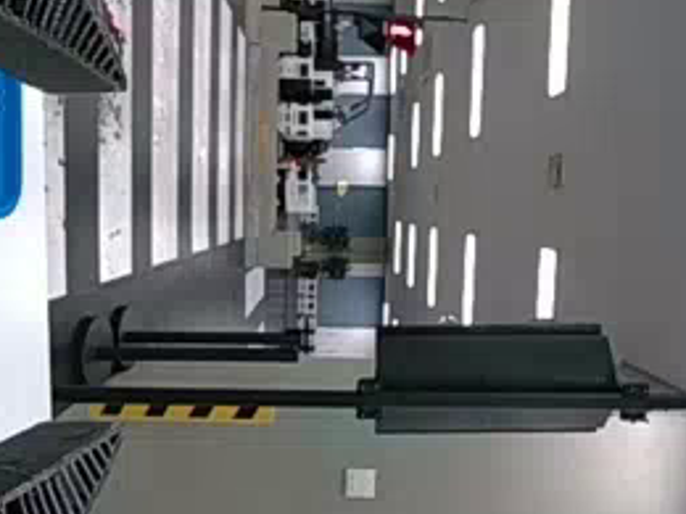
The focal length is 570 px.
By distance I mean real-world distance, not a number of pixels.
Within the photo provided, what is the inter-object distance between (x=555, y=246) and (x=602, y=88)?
1.182 meters

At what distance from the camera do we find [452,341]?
5.648 feet

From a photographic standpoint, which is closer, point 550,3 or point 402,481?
point 402,481

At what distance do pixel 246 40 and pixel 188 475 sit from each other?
4.982m

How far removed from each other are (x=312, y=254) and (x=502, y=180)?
5.561 m

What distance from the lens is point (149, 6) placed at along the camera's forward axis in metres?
2.957

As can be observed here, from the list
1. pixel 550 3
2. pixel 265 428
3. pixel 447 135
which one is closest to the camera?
pixel 265 428

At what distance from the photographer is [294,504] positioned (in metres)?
2.348

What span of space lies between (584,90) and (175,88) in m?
2.621

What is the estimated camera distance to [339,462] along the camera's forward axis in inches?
92.09

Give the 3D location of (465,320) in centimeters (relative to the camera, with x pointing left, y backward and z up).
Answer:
(-137.8, -646.2, -71.4)

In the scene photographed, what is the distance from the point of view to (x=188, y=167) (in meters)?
3.806

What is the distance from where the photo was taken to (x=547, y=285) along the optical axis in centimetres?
431.8

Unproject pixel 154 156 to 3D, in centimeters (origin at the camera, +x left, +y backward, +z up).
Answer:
(103.1, -309.8, 54.8)

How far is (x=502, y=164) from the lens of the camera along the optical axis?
17.862 feet

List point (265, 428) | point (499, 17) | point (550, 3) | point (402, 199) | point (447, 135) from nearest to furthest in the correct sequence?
point (265, 428) < point (550, 3) < point (499, 17) < point (447, 135) < point (402, 199)

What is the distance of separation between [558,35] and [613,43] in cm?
86.1

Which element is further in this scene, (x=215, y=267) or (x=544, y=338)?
(x=215, y=267)

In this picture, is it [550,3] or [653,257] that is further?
[550,3]

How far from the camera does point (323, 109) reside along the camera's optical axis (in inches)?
339.76

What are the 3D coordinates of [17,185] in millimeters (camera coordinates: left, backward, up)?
(194, -334, 42)

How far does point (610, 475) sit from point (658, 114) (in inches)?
70.75

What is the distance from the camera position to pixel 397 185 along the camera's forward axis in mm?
10355
